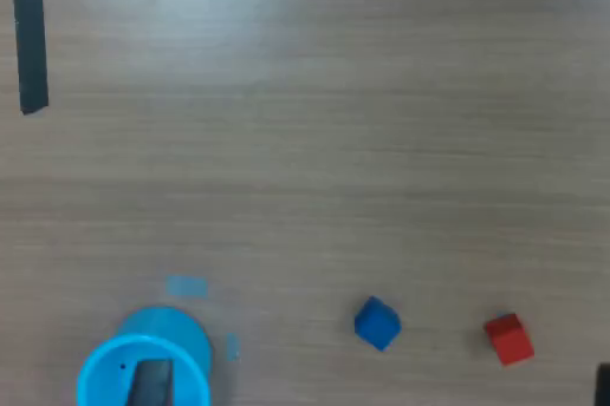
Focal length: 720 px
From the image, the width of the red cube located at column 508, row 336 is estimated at 0.025 m.
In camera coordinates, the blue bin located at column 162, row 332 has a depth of 0.542 m.
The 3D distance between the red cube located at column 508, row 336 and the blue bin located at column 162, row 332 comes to 0.260 m.
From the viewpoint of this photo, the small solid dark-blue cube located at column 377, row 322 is 0.556 m away.
